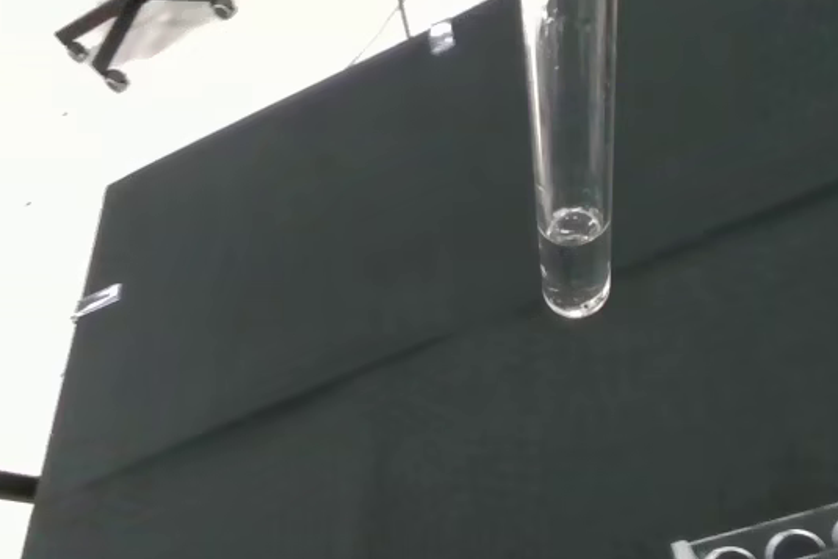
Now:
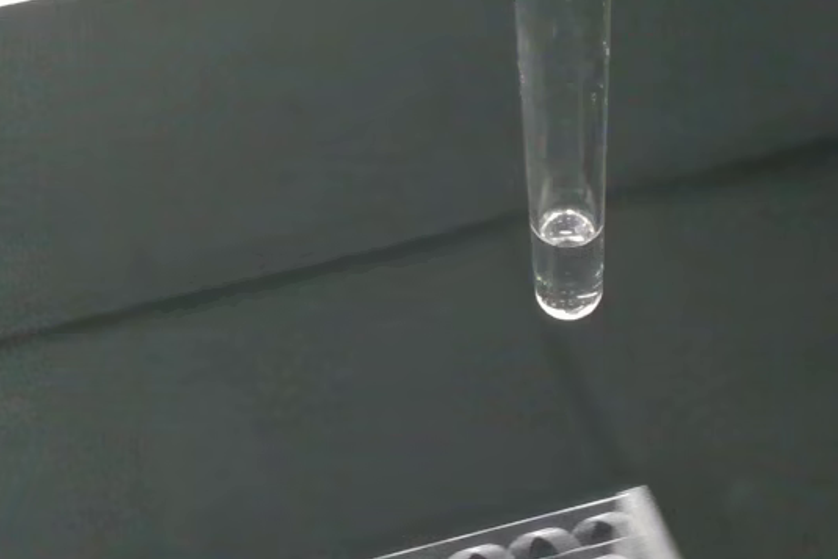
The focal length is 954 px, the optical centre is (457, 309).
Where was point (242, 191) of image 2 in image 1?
[774, 108]
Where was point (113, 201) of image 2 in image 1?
[647, 141]
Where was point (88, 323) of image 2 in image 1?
[656, 254]
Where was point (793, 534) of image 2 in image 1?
out of view
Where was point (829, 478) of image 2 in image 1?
out of view
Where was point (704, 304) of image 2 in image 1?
out of view
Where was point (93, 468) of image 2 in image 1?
[700, 382]
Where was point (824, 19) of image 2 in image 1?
out of view
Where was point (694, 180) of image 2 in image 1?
out of view
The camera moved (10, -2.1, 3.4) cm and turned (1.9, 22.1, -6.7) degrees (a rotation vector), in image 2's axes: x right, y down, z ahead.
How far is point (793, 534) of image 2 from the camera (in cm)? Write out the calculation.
Match in image 1: out of view, so can't triangulate
Depth ≈ 41.2 cm
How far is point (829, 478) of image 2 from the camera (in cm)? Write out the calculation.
Match in image 1: out of view, so can't triangulate
Depth ≈ 42.9 cm
